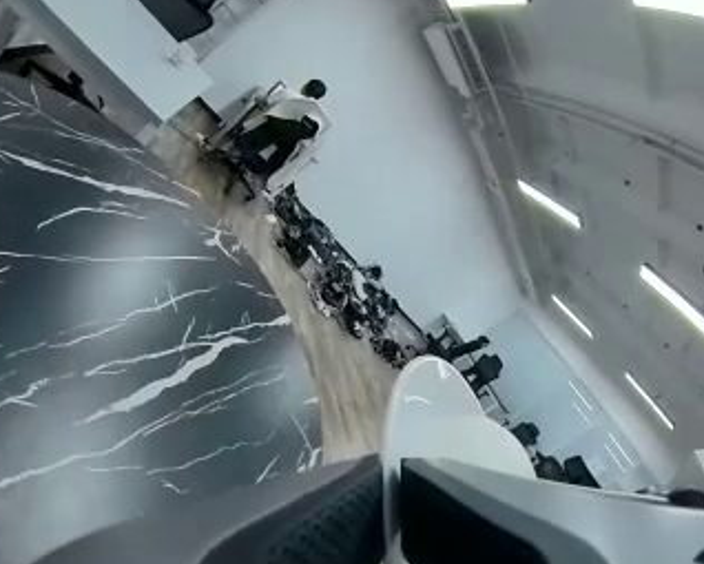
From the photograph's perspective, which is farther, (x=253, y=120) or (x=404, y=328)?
(x=404, y=328)

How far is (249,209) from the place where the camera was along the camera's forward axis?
10.227 feet

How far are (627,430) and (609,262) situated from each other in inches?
133.58

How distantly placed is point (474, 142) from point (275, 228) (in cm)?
315.4

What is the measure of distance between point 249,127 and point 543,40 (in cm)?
302.0

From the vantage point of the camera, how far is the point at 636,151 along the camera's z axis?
2692 millimetres

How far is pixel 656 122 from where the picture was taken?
2062 mm

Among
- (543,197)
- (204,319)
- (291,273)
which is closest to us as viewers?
(204,319)

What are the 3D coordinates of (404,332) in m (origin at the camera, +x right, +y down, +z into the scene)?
(0.885, 0.874, 5.617)

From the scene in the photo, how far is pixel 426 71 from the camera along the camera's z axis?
13.427 feet

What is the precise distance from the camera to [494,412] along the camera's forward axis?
5.502m

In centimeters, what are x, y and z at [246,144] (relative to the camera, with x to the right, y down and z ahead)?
(-89.4, -115.5, 269.3)

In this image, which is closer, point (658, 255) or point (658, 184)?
point (658, 184)

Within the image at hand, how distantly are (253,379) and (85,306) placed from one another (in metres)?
0.256

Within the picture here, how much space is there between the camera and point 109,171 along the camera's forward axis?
48.5 cm

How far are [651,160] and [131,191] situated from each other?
4.123 meters

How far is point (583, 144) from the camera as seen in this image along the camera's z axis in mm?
3487

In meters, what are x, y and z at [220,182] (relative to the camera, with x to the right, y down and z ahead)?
(-1.196, -0.902, 2.914)

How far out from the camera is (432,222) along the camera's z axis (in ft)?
18.005

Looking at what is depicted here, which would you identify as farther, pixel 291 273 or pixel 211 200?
pixel 291 273

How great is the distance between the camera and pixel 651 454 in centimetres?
432.3

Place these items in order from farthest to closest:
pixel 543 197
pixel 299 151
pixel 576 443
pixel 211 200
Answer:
pixel 576 443
pixel 543 197
pixel 299 151
pixel 211 200

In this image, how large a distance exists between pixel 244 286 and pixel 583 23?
3449mm
